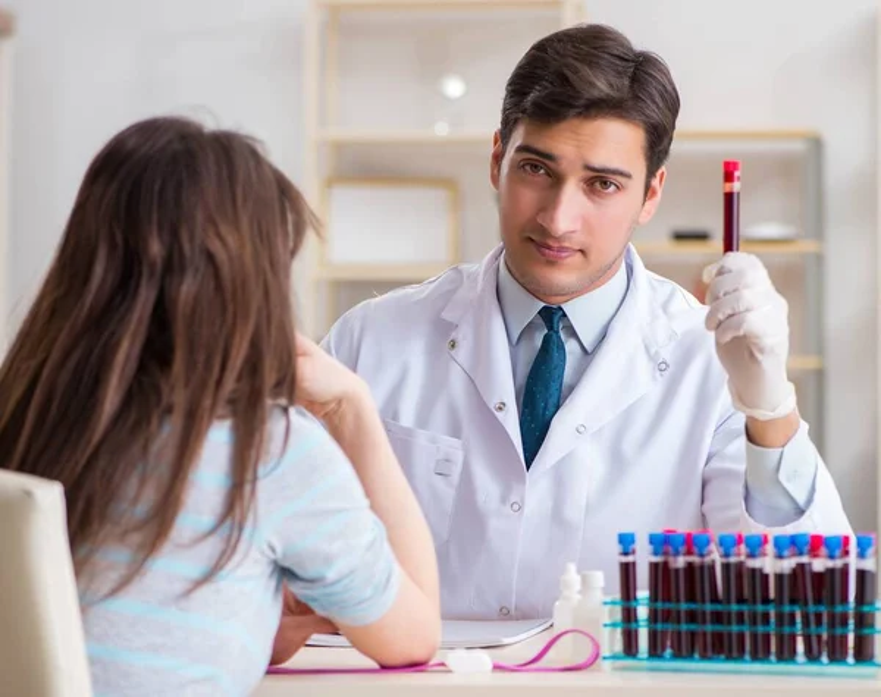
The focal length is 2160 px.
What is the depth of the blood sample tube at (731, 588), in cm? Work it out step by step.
Endpoints: (729, 533), (737, 659)
Physical size ≈ 8.9 cm
Size in the image = √((737 − 729)² + (659 − 533)²) = 126 px
Distance from the camera = focal length × physical size / size in the image = 2160 × 8.9 / 126 = 152.6 cm
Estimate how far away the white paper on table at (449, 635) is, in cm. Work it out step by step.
Endpoints: (315, 635), (539, 633)
Physical size ≈ 17.5 cm
Size in the image = √((539 − 315)² + (635 − 633)²) = 224 px
Distance from the camera = focal length × physical size / size in the image = 2160 × 17.5 / 224 = 168.8 cm
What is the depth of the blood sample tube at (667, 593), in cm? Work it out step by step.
Endpoints: (666, 530), (665, 652)
Physical size ≈ 8.8 cm
Size in the image = √((666 − 665)² + (652 − 530)²) = 122 px
Distance from the camera = focal length × physical size / size in the image = 2160 × 8.8 / 122 = 155.8 cm
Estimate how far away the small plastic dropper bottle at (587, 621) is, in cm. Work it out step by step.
Endpoints: (590, 570), (586, 657)
Physical size ≈ 6.3 cm
Size in the image = √((590 − 586)² + (657 − 570)²) = 87 px
Distance from the camera = focal length × physical size / size in the image = 2160 × 6.3 / 87 = 156.4 cm
